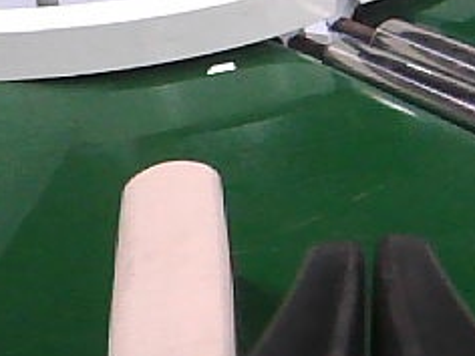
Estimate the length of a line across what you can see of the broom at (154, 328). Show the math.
True span ≈ 4.0 cm
Edges: (109, 328), (234, 328)
Span in pixels = 234 - 109 = 125 px
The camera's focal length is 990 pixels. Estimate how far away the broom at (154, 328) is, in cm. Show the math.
Depth = focal length * true span / span in pixels = 990 * 4.0 / 125 = 31.7 cm
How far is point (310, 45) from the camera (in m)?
0.658
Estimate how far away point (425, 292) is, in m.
0.102
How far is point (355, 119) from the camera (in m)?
0.549
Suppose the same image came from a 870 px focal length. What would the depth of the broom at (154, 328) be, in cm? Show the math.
Depth = focal length * true span / span in pixels = 870 * 4.0 / 125 = 27.8 cm
